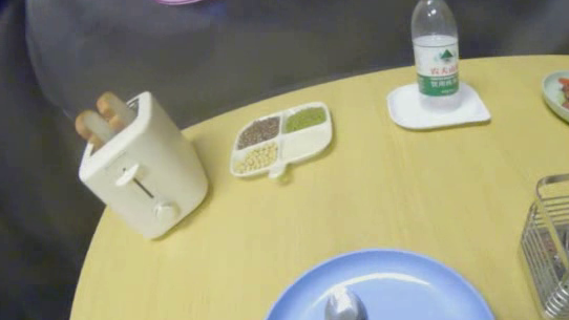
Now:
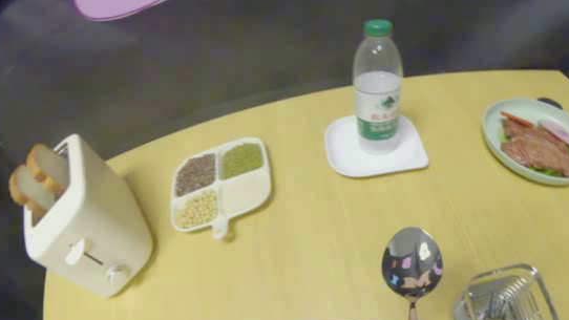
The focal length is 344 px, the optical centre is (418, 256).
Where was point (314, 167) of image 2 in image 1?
[376, 124]
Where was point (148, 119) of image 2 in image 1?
[216, 98]
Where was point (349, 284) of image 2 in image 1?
[406, 221]
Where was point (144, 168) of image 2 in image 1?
[210, 134]
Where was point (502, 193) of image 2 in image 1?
[568, 146]
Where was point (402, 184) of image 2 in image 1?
[464, 136]
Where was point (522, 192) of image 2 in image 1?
out of view
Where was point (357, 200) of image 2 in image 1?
[419, 149]
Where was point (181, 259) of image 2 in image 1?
[233, 203]
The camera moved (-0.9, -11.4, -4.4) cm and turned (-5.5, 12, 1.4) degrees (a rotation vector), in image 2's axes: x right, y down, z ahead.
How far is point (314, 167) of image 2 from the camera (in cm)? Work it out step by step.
In image 1: (376, 124)
Lens distortion: too large to triangulate
Depth by eye ≈ 46.6 cm
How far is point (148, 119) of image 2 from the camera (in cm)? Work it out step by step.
In image 1: (216, 98)
Lens distortion: too large to triangulate
Depth by eye ≈ 48.1 cm
